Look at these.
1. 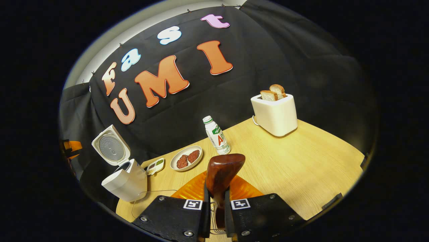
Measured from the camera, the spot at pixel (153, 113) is 0.71 m away.
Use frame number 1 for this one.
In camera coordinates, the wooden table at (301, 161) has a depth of 0.22 m.
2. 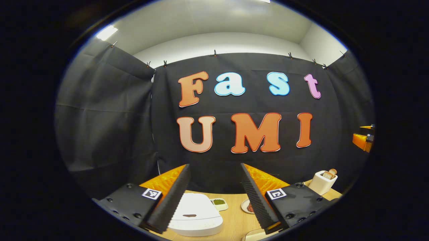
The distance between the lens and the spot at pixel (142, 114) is 0.82 m.
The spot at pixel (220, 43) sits 0.93 m from the camera.
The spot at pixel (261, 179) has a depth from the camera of 0.09 m.
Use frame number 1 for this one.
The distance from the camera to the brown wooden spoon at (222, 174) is 0.08 m.
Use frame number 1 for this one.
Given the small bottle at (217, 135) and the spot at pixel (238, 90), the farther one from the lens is the spot at pixel (238, 90).
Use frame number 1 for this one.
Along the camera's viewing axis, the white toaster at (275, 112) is 0.32 m out.
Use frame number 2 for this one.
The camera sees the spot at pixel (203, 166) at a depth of 0.80 m.
